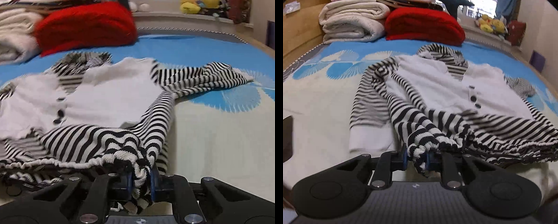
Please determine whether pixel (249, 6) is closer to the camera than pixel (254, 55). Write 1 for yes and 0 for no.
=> 0
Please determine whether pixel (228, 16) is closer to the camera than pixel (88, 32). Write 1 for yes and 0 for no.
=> 0
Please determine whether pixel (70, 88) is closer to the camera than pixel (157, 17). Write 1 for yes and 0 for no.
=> 1
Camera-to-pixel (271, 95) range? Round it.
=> 46 cm
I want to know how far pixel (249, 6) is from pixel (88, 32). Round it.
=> 132 cm
